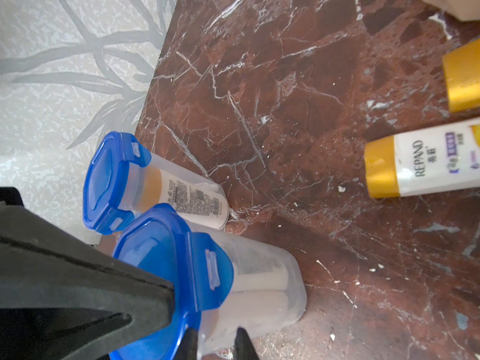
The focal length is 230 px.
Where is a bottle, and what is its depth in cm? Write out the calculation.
Location: (449, 149)
Endpoints: (454, 123), (463, 188)
Size in the image = √((463 - 454)² + (188 - 123)²) = 66 px
True size ≈ 3.8 cm
Distance = focal length × true size / size in the image = 230 × 3.8 / 66 = 13.2 cm
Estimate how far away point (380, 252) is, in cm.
17.4
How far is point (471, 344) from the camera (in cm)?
13.5
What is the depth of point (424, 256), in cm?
15.7
